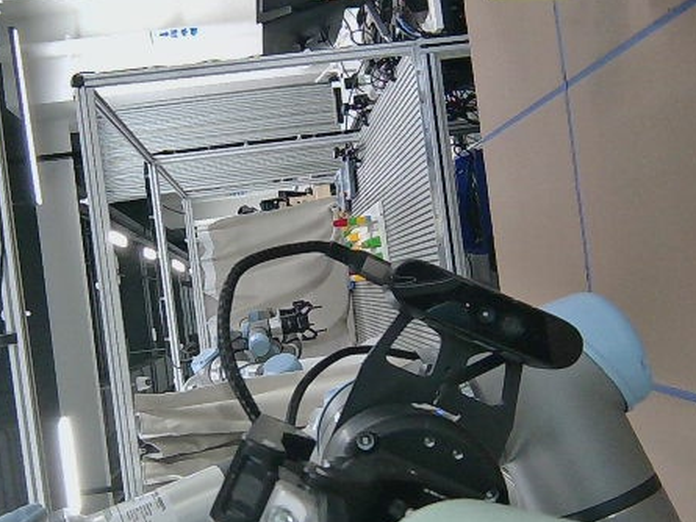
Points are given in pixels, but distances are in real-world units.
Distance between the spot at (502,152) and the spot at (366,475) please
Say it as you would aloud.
Forty-four inches
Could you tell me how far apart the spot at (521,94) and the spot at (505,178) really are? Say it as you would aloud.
Seven inches
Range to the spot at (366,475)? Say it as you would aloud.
Ten inches
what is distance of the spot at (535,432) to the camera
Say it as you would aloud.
Fourteen inches
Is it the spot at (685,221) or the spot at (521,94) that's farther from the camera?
The spot at (521,94)
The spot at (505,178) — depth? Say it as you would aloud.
Fifty-two inches
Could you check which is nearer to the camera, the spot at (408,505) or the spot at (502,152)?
The spot at (408,505)
